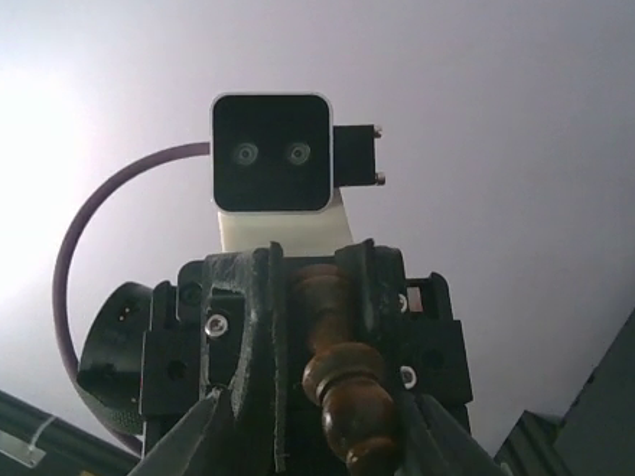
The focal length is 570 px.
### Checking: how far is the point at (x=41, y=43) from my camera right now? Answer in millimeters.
About 630 mm.

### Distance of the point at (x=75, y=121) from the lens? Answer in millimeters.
Close to 645 mm.

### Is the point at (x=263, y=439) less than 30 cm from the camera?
Yep.

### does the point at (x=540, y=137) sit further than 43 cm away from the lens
Yep.

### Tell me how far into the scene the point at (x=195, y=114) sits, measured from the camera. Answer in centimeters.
I'd say 63.8 cm.

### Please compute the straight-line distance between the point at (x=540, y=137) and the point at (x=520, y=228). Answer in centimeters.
It's about 10.3 cm.

